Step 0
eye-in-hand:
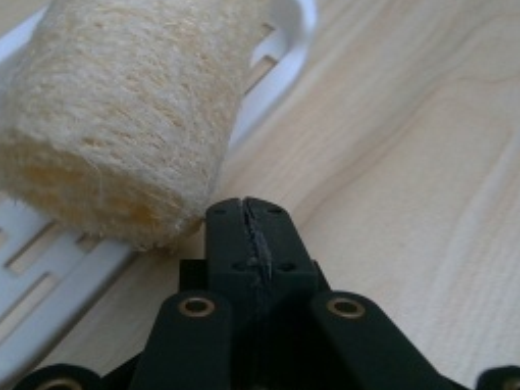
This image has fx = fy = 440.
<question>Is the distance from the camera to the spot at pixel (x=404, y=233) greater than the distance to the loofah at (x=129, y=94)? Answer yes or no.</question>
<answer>yes</answer>
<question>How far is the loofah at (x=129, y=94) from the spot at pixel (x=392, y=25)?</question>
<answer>11.7 cm</answer>
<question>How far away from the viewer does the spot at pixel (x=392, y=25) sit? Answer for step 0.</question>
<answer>16.7 cm</answer>
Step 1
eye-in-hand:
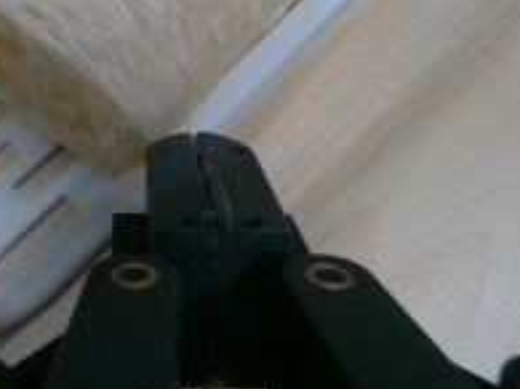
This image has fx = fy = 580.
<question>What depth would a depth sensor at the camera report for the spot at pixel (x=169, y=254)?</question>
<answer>7.6 cm</answer>
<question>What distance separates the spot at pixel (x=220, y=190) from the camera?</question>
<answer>8.5 cm</answer>
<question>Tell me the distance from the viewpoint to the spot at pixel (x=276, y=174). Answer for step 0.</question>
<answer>13.2 cm</answer>
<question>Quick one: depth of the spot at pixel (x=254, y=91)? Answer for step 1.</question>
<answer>13.6 cm</answer>
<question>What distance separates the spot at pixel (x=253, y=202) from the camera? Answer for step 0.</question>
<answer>9.8 cm</answer>
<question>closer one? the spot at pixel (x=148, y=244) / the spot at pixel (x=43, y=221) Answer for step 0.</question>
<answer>the spot at pixel (x=148, y=244)</answer>
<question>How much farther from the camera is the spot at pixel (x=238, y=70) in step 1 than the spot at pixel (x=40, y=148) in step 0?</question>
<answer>5.9 cm</answer>
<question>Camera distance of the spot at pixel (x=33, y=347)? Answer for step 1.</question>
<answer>10.8 cm</answer>
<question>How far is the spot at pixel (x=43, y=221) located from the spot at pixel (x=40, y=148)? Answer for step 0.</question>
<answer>4.1 cm</answer>
